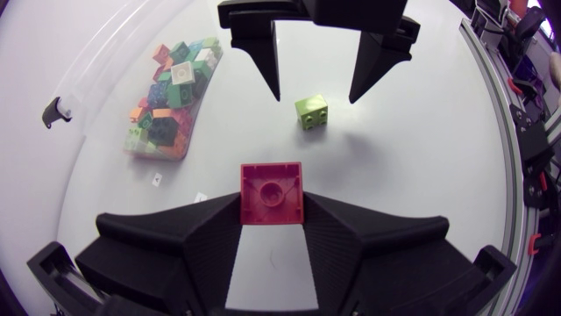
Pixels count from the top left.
Distance of the red duplo brick seen at 273,192 from the lens? Tell me briefly.
About 10.3 centimeters.
Exceeds 7 centimeters in width: the green brick seen at 313,112? Write 1 for yes and 0 for no.
0
Estimate how far from the lens the green brick seen at 313,112 is. Tell me briefly.
Around 20.4 centimeters.
Length of the straight line joining the green brick seen at 313,112 and the red duplo brick seen at 273,192? Tell me briefly.
12.5 centimeters or so.
